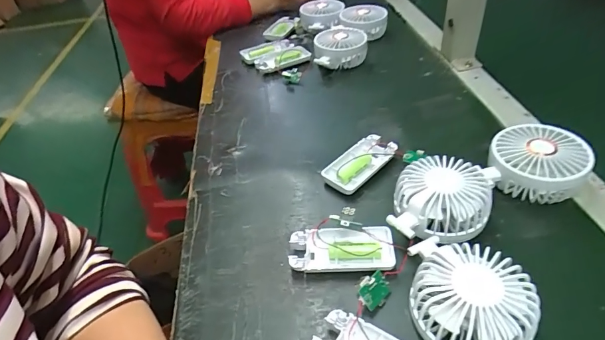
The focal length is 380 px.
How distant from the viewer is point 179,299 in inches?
13.64

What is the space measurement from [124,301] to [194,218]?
151 mm

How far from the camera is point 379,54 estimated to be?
71.2cm

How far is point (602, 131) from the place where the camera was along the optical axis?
2.630ft

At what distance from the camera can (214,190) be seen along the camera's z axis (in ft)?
1.457

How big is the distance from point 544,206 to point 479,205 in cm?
8.4

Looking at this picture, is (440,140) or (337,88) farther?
(337,88)

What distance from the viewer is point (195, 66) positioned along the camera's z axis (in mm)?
846

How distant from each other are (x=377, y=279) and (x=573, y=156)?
23.2 cm

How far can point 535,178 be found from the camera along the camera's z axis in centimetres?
36.3

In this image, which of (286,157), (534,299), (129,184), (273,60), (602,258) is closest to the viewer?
(534,299)

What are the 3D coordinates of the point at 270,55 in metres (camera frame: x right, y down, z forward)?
(-0.057, -0.202, 0.674)

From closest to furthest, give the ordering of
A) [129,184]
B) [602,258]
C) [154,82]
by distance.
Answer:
[602,258] → [154,82] → [129,184]

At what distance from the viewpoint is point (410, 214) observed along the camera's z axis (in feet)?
1.169

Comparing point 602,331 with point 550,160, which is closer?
point 602,331

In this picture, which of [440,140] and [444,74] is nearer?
[440,140]

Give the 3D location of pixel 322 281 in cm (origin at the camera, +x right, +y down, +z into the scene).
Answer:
(1.8, 10.2, 35.0)

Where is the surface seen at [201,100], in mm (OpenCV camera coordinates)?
(-155, -107, 588)

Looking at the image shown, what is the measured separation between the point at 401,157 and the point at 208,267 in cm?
24.5

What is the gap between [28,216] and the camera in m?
0.243

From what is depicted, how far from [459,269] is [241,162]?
28.3cm

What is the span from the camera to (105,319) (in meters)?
0.262

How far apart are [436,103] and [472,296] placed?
1.123ft
